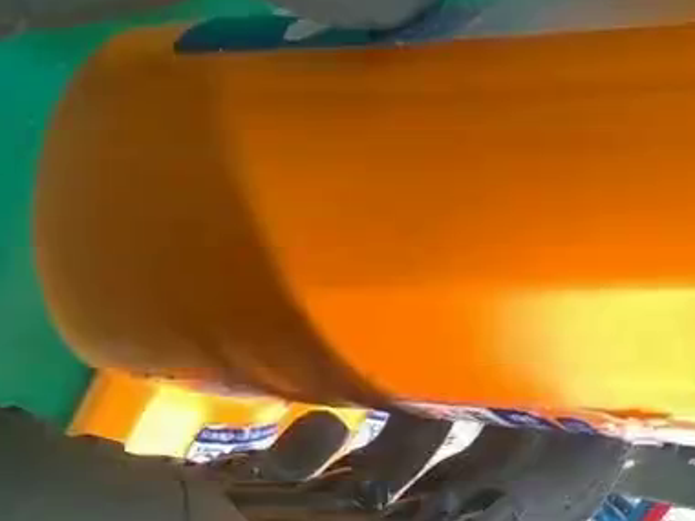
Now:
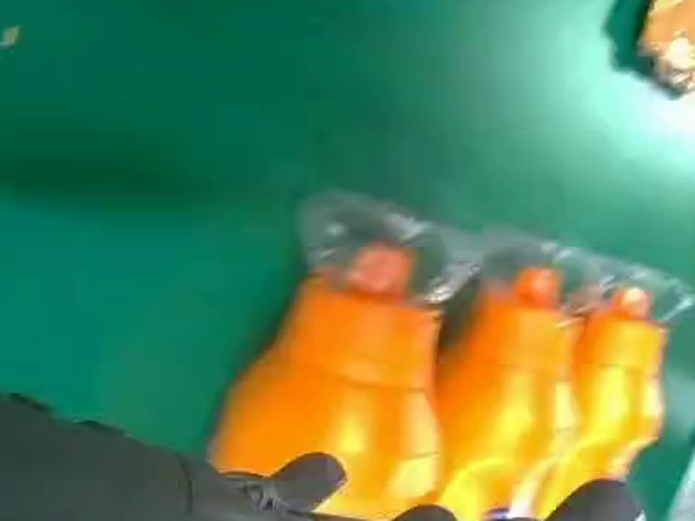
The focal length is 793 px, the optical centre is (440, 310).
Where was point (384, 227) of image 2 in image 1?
moved
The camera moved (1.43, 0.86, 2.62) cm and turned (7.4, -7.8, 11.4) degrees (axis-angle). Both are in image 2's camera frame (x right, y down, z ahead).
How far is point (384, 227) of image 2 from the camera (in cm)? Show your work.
Same point in image 1: it moved, so can't triangulate
Depth by eye ~ 25.7 cm
